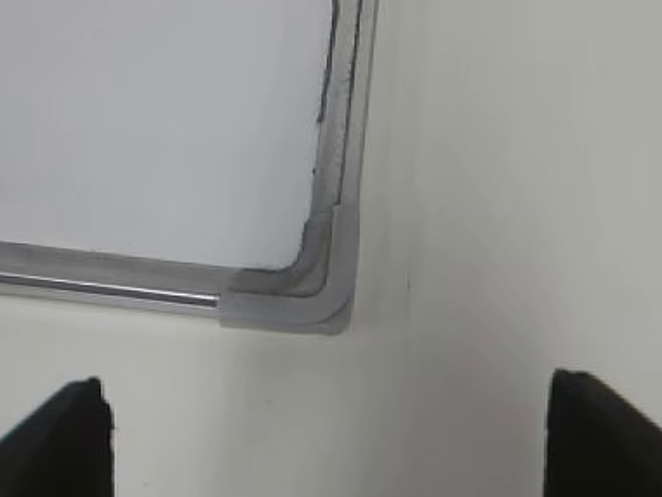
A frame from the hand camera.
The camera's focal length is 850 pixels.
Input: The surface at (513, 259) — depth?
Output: 327 mm
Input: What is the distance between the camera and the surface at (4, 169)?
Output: 328 mm
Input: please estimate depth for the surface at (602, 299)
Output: 323 mm
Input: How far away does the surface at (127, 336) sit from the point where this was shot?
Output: 313 mm
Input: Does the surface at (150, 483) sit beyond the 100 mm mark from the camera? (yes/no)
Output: Yes
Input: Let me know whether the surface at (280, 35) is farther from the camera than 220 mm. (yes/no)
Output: Yes
